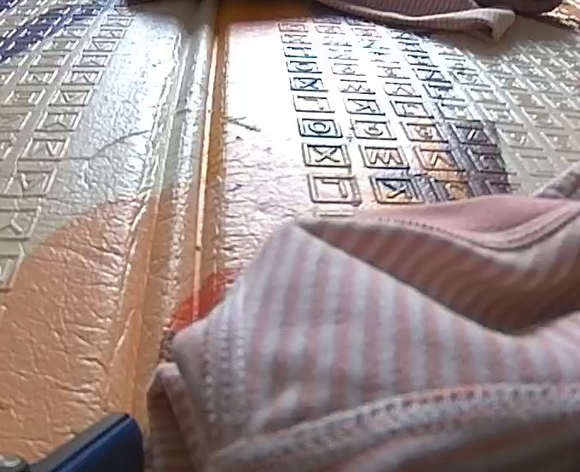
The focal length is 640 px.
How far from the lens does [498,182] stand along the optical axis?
257mm

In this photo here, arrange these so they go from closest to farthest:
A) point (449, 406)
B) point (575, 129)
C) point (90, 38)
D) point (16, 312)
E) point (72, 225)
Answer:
point (449, 406)
point (16, 312)
point (72, 225)
point (575, 129)
point (90, 38)

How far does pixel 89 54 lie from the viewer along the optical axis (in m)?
0.342

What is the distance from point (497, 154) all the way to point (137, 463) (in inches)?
8.48

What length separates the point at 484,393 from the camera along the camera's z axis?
87mm

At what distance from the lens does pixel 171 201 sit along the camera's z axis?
0.228 m

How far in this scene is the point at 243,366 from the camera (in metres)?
0.103

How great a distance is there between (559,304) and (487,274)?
1.6cm

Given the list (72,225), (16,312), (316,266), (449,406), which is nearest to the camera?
(449,406)

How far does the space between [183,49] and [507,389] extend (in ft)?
1.035

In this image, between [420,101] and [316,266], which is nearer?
[316,266]

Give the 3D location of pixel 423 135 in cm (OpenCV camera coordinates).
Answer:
(6.2, -4.8, 28.8)

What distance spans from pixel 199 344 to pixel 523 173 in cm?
20.1

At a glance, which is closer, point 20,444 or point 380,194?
point 20,444

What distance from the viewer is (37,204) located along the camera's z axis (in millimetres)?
219

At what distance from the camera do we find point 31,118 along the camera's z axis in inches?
10.71

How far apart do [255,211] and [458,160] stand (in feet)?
0.324

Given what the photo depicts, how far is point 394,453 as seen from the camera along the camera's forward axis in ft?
0.277

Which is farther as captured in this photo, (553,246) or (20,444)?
(20,444)

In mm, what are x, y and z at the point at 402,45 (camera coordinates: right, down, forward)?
(71, -125, 396)

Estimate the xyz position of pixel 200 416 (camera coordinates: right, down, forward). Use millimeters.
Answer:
(-16, 31, 107)

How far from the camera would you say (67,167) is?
0.241m
